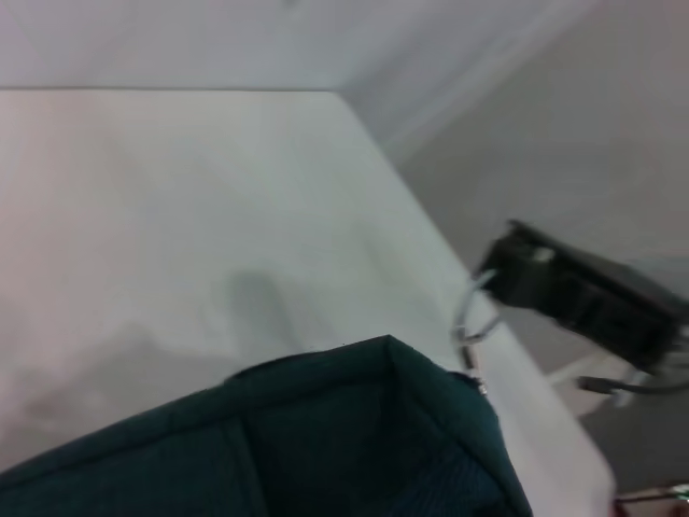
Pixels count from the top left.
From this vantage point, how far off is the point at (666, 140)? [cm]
Looks like 137.8 cm.
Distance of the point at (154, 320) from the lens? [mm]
I'd estimate 400 mm.
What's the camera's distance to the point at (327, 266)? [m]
That's 0.587 m.
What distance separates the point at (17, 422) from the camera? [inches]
Approximately 12.0 in.
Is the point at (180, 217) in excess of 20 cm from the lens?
Yes
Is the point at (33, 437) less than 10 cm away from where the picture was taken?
No
